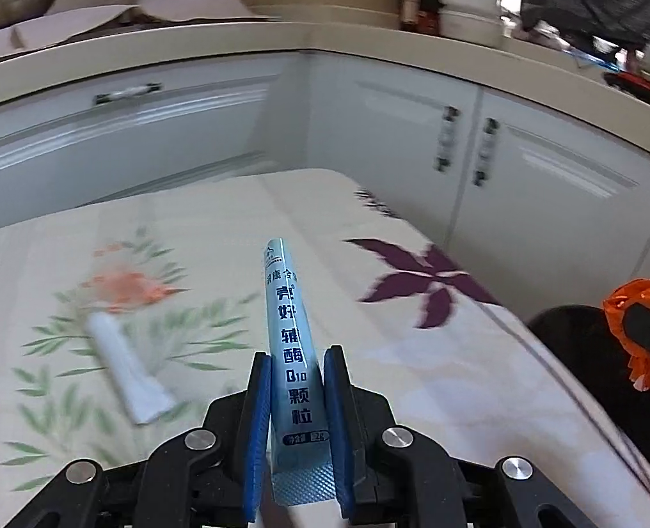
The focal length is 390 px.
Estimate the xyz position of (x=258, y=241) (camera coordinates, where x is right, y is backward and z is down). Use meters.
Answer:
(-0.058, -0.337, -0.019)

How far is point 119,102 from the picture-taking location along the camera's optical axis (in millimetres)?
547

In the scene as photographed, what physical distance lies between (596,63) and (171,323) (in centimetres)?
111.4

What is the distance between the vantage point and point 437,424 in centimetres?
20.2

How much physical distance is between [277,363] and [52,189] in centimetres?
61.8

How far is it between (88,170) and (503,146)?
689 millimetres

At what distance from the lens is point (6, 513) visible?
11.8 cm

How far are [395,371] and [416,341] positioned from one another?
0.103 ft

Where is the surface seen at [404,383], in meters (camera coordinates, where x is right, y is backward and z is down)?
(0.048, -0.225, 0.071)

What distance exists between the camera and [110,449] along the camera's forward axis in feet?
0.548

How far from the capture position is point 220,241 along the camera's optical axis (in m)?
0.333

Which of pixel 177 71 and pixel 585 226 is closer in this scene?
pixel 585 226

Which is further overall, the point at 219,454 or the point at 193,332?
the point at 193,332

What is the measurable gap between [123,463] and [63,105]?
562 millimetres

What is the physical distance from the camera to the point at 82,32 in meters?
0.462

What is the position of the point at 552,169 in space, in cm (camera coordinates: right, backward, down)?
(35.6, -52.5, -14.7)

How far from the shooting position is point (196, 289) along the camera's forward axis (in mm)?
280

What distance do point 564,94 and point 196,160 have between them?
2.143 ft

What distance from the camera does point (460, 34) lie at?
2.870 ft

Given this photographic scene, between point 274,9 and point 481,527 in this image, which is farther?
point 274,9

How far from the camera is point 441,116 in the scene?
630mm

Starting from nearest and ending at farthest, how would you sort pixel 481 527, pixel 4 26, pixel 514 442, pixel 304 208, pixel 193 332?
pixel 481 527 → pixel 514 442 → pixel 193 332 → pixel 304 208 → pixel 4 26

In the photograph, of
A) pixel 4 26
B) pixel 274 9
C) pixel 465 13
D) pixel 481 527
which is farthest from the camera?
pixel 274 9
